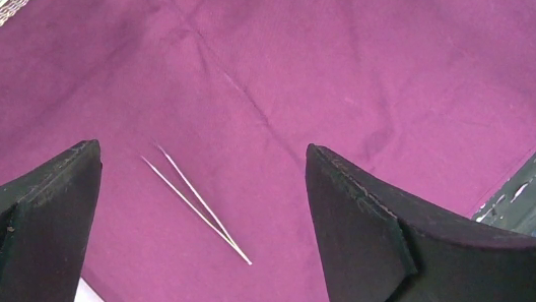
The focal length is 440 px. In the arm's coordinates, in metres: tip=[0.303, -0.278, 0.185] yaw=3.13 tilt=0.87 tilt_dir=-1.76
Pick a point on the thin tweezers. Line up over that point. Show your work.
Thin tweezers: pixel (219, 229)
Spot straight below the gripper: (156, 120)
Gap right in the picture ≈ 0.047 m
Gap up in the picture ≈ -0.081 m
Picture right, in the arm's axes = (cos(yaw), sin(yaw)) = (cos(3.13), sin(3.13)) = (-1.000, 0.012)
Picture up, in the arm's axes = (-sin(yaw), cos(yaw)) = (-0.012, -1.000)
Move = gap right × picture right + gap up × picture up = 0.047 × (-1.000, 0.012) + (-0.081) × (-0.012, -1.000) = (-0.046, 0.082) m
Goal = tip + move = (0.303, -0.278) + (-0.046, 0.082) = (0.257, -0.196) m
Length of the move = √((-0.046)² + 0.082²) = 0.094 m
Lined up already (within 0.02 m)? 0.094 ≥ 0.02, so no
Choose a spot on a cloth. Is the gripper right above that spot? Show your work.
Cloth: pixel (365, 4)
Spot straight below the gripper: (156, 120)
Gap right in the picture ≈ 0.161 m
Gap up in the picture ≈ 0.087 m
Picture right, in the arm's axes = (cos(yaw), sin(yaw)) = (cos(3.13), sin(3.13)) = (-1.000, 0.012)
Picture up, in the arm's axes = (-sin(yaw), cos(yaw)) = (-0.012, -1.000)
Move = gap right × picture right + gap up × picture up = 0.161 × (-1.000, 0.012) + 0.087 × (-0.012, -1.000) = (-0.162, -0.085) m
Goal = tip + move = (0.303, -0.278) + (-0.162, -0.085) = (0.141, -0.363) m
Length of the move = √((-0.162)² + (-0.085)²) = 0.183 m
Lined up (within 0.02 m)? 0.183 ≥ 0.02, so no
